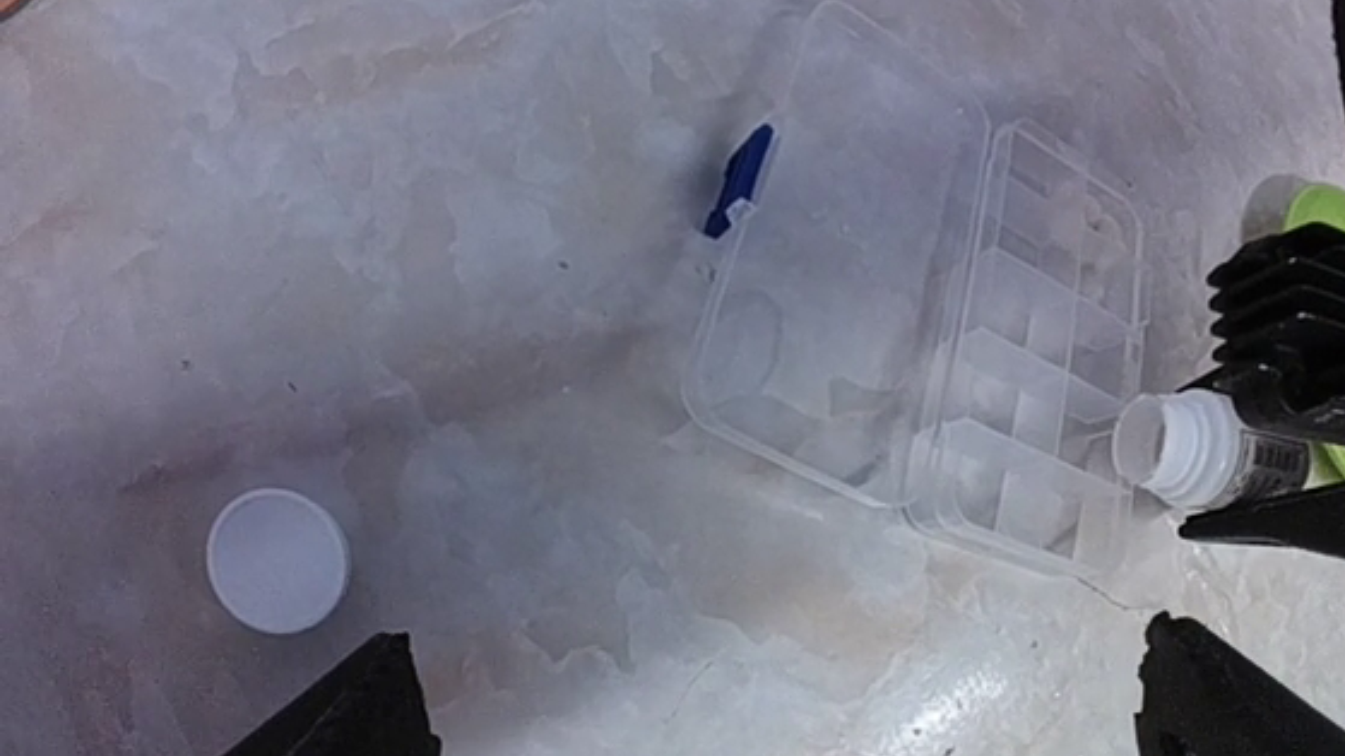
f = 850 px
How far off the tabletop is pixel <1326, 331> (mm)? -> It's 116 millimeters up.
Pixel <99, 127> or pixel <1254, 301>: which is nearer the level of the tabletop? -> Pixel <99, 127> is lower.
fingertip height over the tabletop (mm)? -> The tips are 88 millimeters up.
